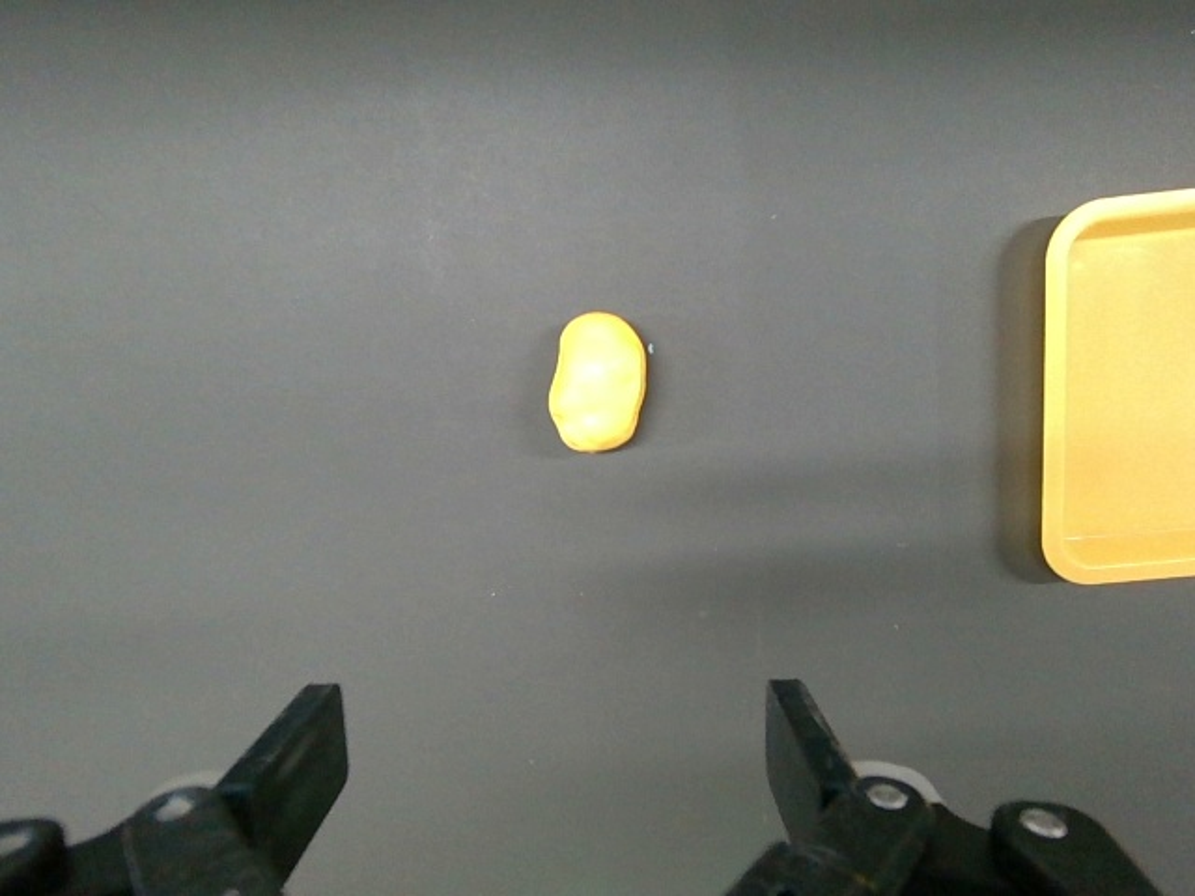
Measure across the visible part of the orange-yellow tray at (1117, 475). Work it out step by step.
Actual size ≈ 26.2 cm
Edge pixels: (1118, 198), (1118, 581)
Size in the image = 581 - 198 = 383 px
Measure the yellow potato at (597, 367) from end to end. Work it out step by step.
Actual size ≈ 9.0 cm
Edge pixels: (597, 312), (597, 450)
Size in the image = 450 - 312 = 138 px
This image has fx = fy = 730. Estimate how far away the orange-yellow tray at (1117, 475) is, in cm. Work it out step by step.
Depth = focal length · actual size / size in the image = 730 · 26.2 / 383 = 49.9 cm
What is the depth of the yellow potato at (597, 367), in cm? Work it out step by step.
Depth = focal length · actual size / size in the image = 730 · 9.0 / 138 = 47.6 cm
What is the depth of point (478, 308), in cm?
51.0
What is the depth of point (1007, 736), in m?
0.561
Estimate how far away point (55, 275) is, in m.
0.511
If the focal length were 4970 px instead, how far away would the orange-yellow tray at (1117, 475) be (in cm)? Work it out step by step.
Depth = focal length · actual size / size in the image = 4970 · 26.2 / 383 = 340.0 cm
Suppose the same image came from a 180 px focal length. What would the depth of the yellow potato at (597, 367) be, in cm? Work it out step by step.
Depth = focal length · actual size / size in the image = 180 · 9.0 / 138 = 11.7 cm
